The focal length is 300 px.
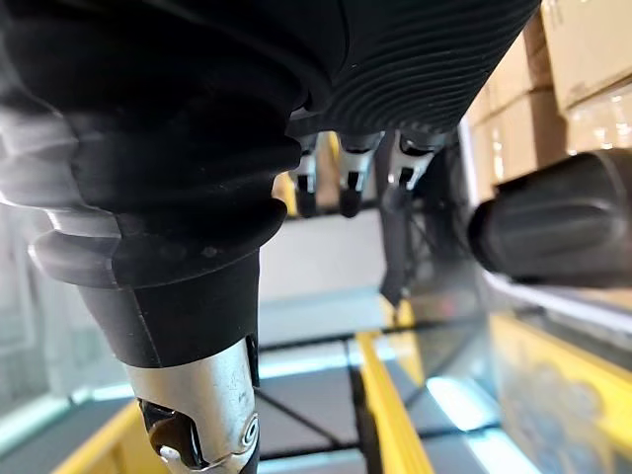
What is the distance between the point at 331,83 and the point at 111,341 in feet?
0.266

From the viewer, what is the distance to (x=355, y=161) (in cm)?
15.5

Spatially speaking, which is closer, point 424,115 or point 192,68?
point 192,68

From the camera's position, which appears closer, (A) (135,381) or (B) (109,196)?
(B) (109,196)

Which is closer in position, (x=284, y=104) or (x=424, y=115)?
(x=284, y=104)

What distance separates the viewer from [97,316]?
2.77 inches

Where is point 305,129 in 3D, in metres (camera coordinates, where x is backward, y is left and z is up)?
(-0.095, 0.001, 0.038)

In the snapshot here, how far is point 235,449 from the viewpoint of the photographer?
0.301 feet

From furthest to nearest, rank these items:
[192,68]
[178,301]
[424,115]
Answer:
[424,115] → [178,301] → [192,68]

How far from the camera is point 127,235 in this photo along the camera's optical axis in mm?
58

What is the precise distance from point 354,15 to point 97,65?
4.5 centimetres

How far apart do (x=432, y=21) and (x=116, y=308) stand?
0.092 m

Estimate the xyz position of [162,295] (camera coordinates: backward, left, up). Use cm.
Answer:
(-6.6, 3.2, -1.0)

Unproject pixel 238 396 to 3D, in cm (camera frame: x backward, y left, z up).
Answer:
(-9.3, 2.2, -4.6)

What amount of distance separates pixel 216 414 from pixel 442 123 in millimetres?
116

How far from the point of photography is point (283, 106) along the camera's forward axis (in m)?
0.062

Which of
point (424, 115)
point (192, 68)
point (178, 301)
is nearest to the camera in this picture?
point (192, 68)

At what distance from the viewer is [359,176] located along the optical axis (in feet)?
0.542

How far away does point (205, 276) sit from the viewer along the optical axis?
0.068 meters

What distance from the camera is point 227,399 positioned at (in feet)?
0.296

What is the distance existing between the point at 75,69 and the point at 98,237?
30 mm

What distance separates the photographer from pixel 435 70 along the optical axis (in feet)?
0.252
